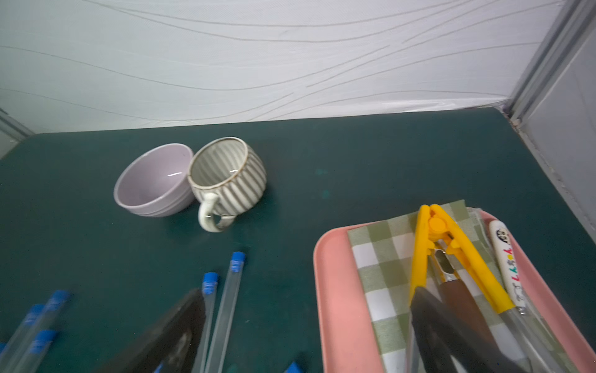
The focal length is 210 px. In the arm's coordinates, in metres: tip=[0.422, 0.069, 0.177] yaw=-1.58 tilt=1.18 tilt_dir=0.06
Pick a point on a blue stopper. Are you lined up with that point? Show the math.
Blue stopper: at (209, 278)
Going straight down, the gripper lands at: (329, 342)
Gap right in the image ~ -0.146 m
Gap up in the image ~ 0.062 m
Image right, in the arm's axes = (cos(yaw), sin(yaw)) = (cos(-1.58), sin(-1.58)) = (-0.009, -1.000)
Image up, in the arm's axes = (-sin(yaw), cos(yaw)) = (1.000, -0.009)
Move = gap right * image right + gap up * image up = -0.146 * (-0.009, -1.000) + 0.062 * (1.000, -0.009) = (0.063, 0.145) m
Target = tip + move = (0.422, 0.069) + (0.063, 0.145) = (0.485, 0.214) m
Distance to move = sqrt(0.063**2 + 0.145**2) = 0.158 m
Lined up (within 0.02 m)? 0.158 >= 0.02, so no
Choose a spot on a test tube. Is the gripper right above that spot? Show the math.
Test tube: at (234, 271)
Going straight down, the gripper lands at: (329, 342)
Gap right in the image ~ -0.117 m
Gap up in the image ~ 0.071 m
Image right, in the arm's axes = (cos(yaw), sin(yaw)) = (cos(-1.58), sin(-1.58)) = (-0.009, -1.000)
Image up, in the arm's axes = (-sin(yaw), cos(yaw)) = (1.000, -0.009)
Move = gap right * image right + gap up * image up = -0.117 * (-0.009, -1.000) + 0.071 * (1.000, -0.009) = (0.072, 0.116) m
Target = tip + move = (0.422, 0.069) + (0.072, 0.116) = (0.494, 0.185) m
Distance to move = sqrt(0.072**2 + 0.116**2) = 0.137 m
Lined up (within 0.02 m)? 0.137 >= 0.02, so no
